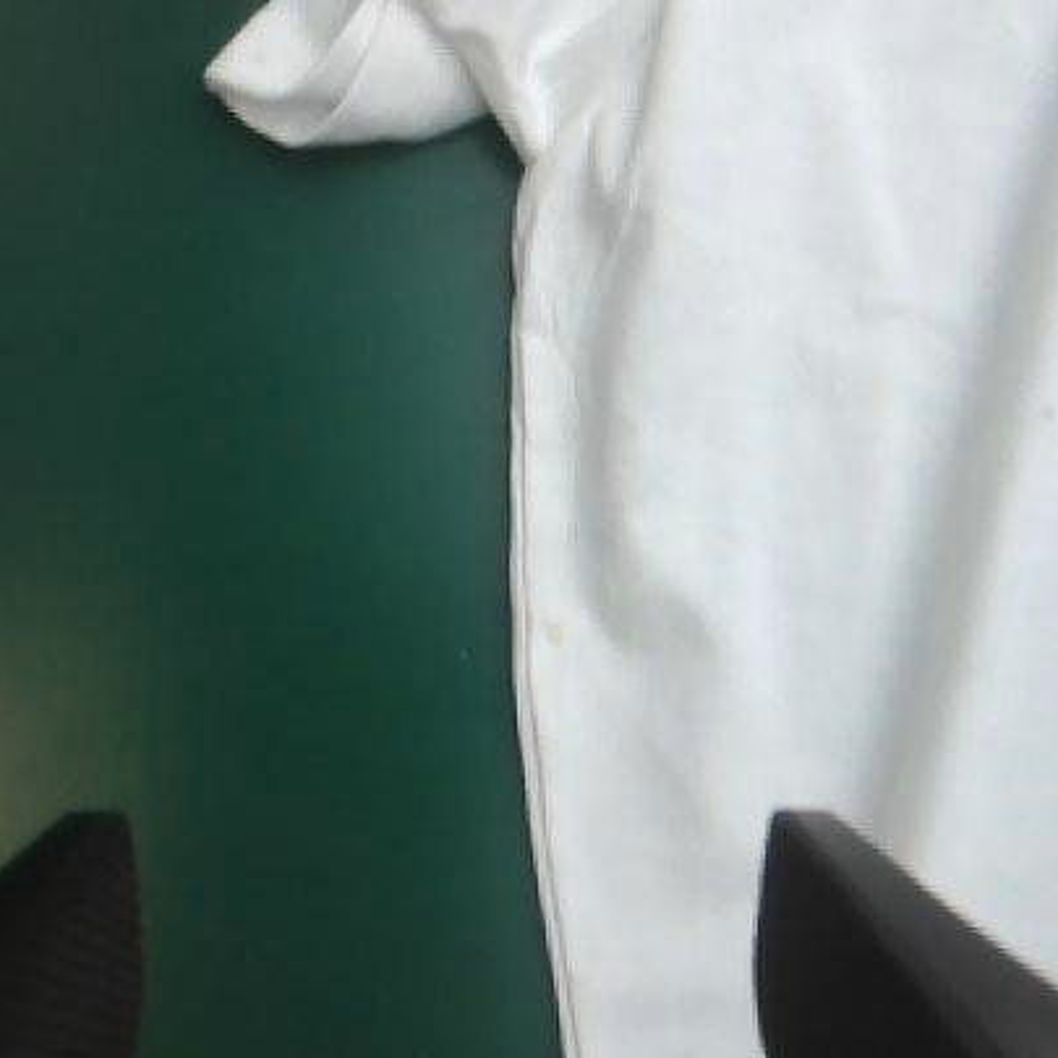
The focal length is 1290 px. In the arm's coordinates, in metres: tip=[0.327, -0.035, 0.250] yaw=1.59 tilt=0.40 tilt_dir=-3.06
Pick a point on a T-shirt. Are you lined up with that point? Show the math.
T-shirt: pixel (905, 301)
Going straight down, the gripper lands at: (471, 728)
Error right in the picture ≈ 0.099 m
Error up in the picture ≈ 0.092 m
Picture right, in the arm's axes = (cos(yaw), sin(yaw)) = (cos(1.59), sin(1.59)) = (-0.019, 1.000)
Picture up, in the arm's axes = (-sin(yaw), cos(yaw)) = (-1.000, -0.019)
Move = error right * picture right + error up * picture up = 0.099 * (-0.019, 1.000) + 0.092 * (-1.000, -0.019) = (-0.094, 0.097) m
Target = tip + move = (0.327, -0.035) + (-0.094, 0.097) = (0.233, 0.062) m
Distance to move = sqrt((-0.094)^2 + 0.097^2) = 0.135 m
Lined up (within 0.02 m)? 0.135 >= 0.02, so no
